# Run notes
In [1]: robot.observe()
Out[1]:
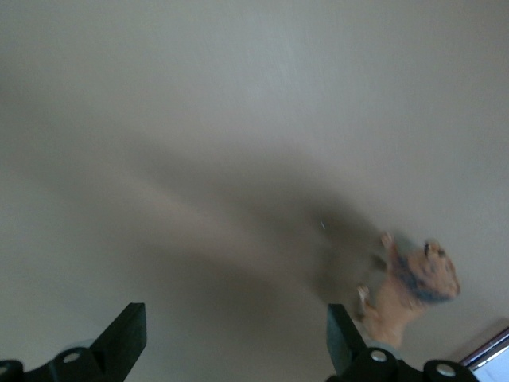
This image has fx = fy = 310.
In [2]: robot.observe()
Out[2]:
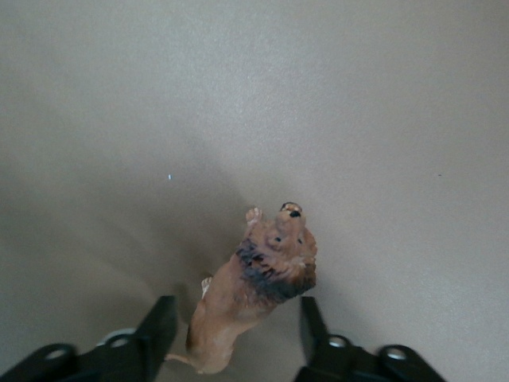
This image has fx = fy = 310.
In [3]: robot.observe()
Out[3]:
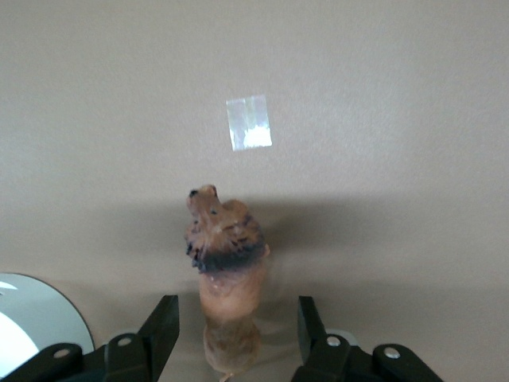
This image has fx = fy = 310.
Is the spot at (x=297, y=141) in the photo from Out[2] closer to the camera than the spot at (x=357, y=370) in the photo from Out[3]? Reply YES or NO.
NO.

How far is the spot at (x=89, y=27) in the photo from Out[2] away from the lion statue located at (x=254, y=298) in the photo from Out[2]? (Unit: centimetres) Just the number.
16.7

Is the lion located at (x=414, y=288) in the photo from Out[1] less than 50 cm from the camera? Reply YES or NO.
YES.

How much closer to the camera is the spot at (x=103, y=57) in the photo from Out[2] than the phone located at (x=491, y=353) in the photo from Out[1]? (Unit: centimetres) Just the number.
9.7

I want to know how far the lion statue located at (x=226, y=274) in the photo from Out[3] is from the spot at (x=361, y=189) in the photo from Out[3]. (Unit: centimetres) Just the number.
9.7

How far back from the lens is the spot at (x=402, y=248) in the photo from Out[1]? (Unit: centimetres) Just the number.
25.6

